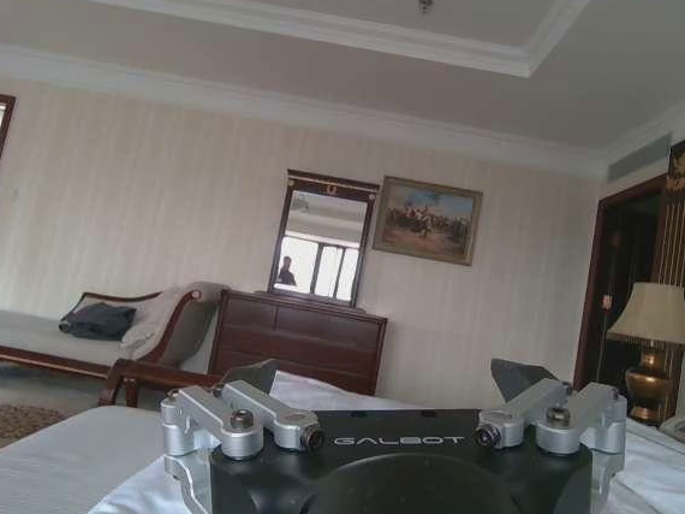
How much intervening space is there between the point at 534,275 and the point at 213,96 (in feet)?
9.773

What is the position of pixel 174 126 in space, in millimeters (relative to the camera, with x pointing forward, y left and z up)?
(3905, 1365, 1059)

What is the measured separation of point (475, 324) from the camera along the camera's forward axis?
12.187 ft

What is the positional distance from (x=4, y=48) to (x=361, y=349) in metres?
3.805

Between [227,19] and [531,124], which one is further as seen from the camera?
[531,124]

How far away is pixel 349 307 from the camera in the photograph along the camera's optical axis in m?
3.697

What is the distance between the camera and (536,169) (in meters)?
3.811

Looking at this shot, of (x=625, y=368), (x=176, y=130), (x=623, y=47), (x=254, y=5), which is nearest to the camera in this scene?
(x=623, y=47)

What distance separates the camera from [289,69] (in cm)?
339.3

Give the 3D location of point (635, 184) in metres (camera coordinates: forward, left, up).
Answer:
(3.273, -2.074, 0.512)

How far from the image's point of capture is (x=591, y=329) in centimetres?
354.6

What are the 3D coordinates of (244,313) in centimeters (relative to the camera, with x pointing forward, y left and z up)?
(328.0, 67.2, -38.9)

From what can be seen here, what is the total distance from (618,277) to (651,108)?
124.4cm

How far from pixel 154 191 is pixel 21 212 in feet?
3.533

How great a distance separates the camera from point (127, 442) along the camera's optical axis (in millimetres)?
1368

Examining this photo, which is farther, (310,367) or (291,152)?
(291,152)

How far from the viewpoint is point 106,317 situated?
3.235 metres

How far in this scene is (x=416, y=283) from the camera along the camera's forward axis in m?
3.755

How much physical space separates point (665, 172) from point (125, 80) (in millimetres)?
4080

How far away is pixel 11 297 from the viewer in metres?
3.801

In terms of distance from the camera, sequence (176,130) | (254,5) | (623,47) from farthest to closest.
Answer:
1. (176,130)
2. (254,5)
3. (623,47)

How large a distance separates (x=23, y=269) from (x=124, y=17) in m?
2.115
